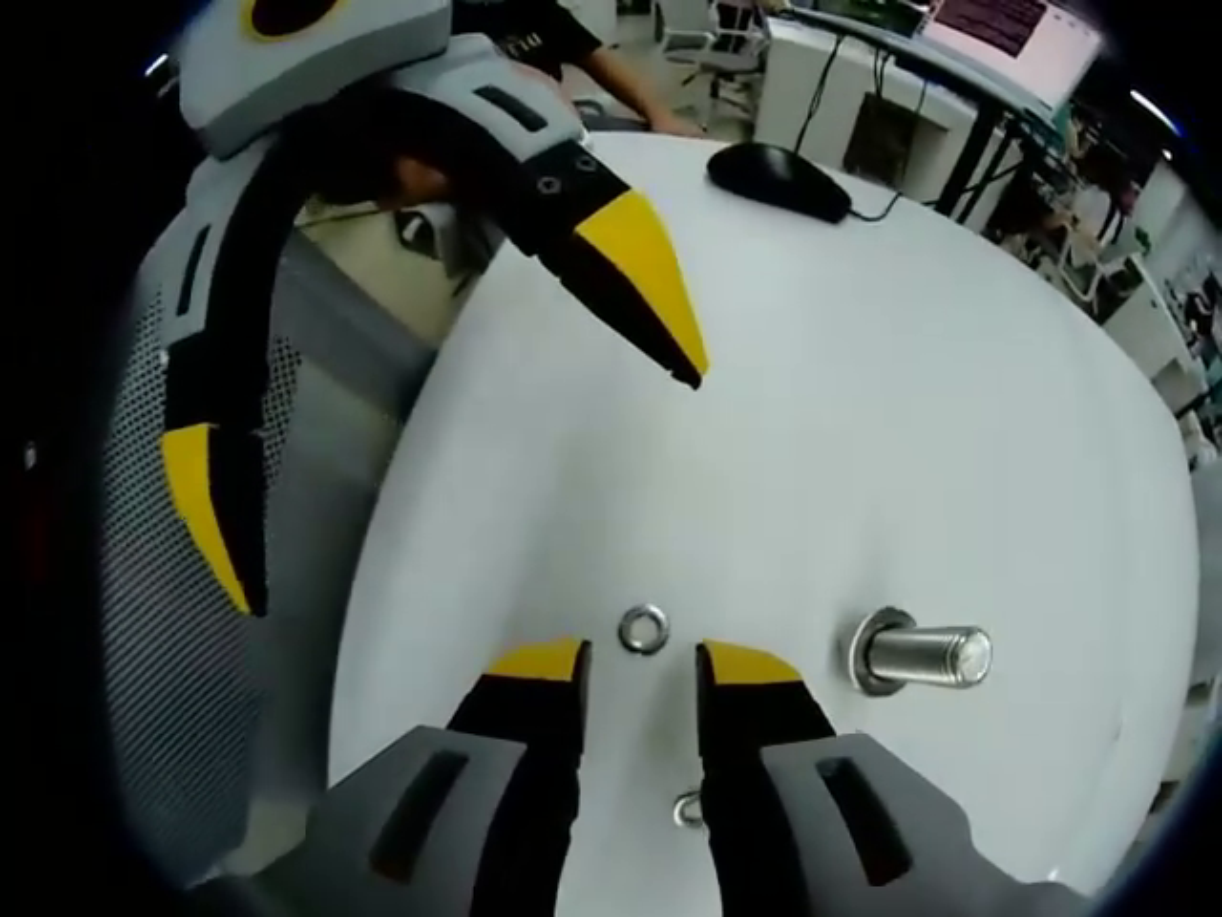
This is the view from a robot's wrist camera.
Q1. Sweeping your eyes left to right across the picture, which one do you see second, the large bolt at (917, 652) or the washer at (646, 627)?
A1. The large bolt

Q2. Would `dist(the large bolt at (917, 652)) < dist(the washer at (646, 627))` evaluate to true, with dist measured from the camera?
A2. Yes

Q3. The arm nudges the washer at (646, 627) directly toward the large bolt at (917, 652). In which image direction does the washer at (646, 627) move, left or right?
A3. Right

